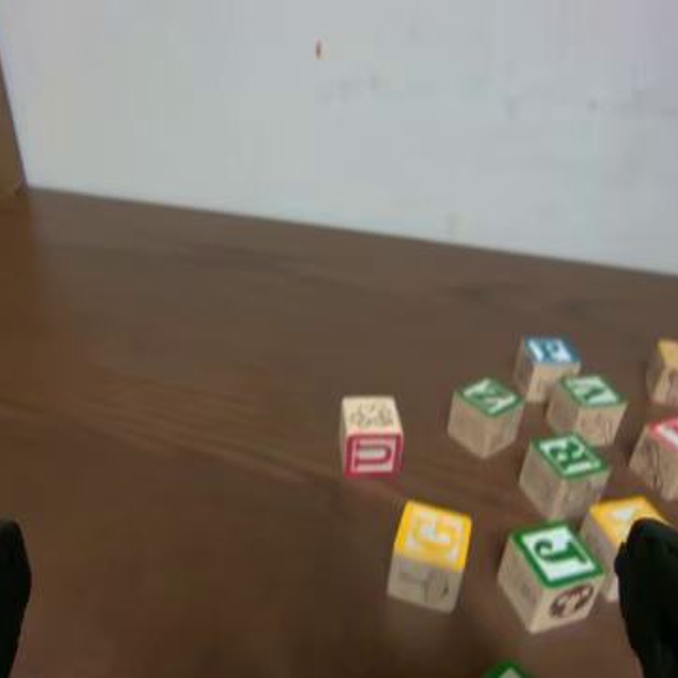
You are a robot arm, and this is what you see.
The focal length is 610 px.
Give the distance from the end effector fingertips to the yellow block near (434,528). Give it in meters. Reply in plain English.
Distance from the fingertips to the yellow block near (434,528): 0.18 metres.
Give the distance from the end effector fingertips to the green block near (492,398). Give it in meters. Reply in plain English.
Distance from the fingertips to the green block near (492,398): 0.27 metres.
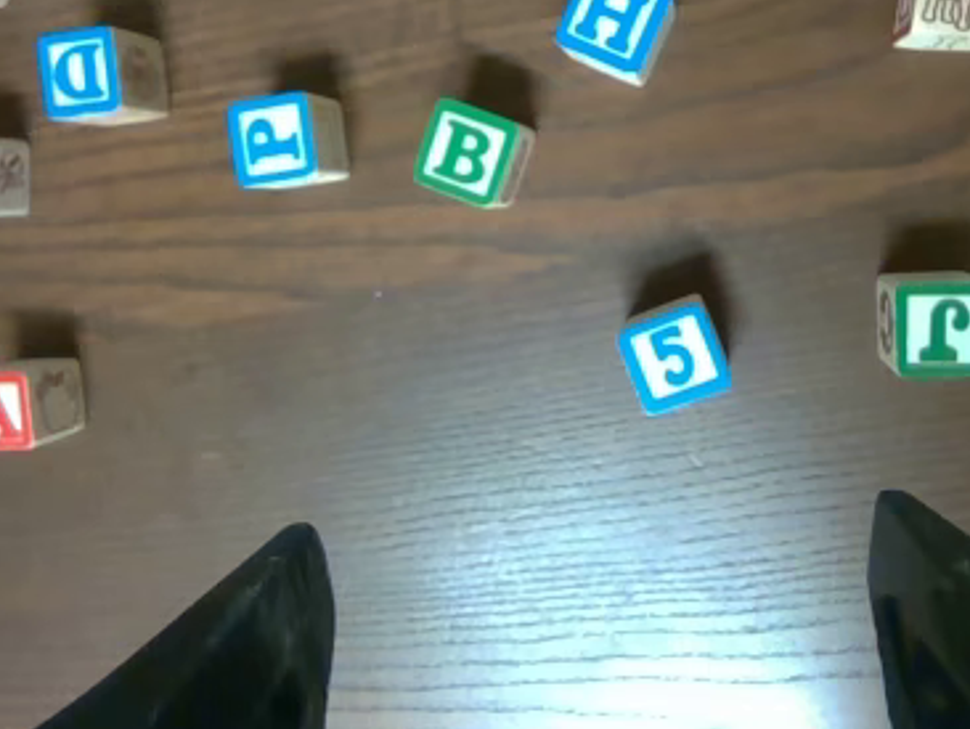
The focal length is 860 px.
Give the distance from the end effector fingertips to the blue-edged block near (669,337). Give it in meters. Reply in plain English.
Distance from the fingertips to the blue-edged block near (669,337): 0.19 metres.
Give the distance from the end effector fingertips to the green block near (934,306). Give it in meters. Reply in plain English.
Distance from the fingertips to the green block near (934,306): 0.21 metres.
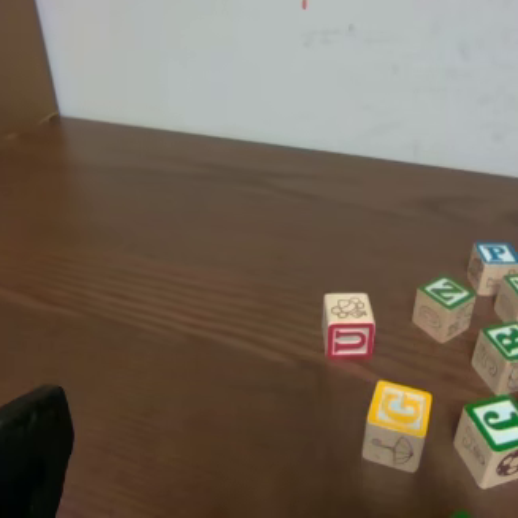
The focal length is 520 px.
Give the distance from the end effector fingertips to the yellow block near (401,404). Give it in meters. Reply in plain English.
Distance from the fingertips to the yellow block near (401,404): 0.19 metres.
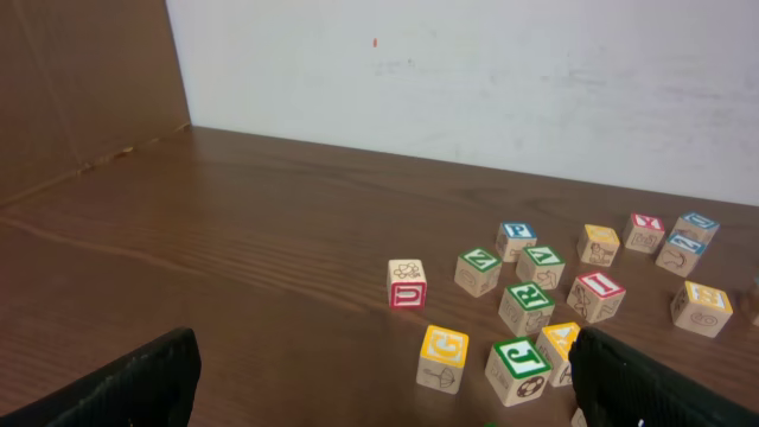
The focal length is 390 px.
Give the distance from the end effector fingertips to the yellow block near (446,343). Give it in meters. Reply in plain English.
Distance from the fingertips to the yellow block near (446,343): 0.19 metres.
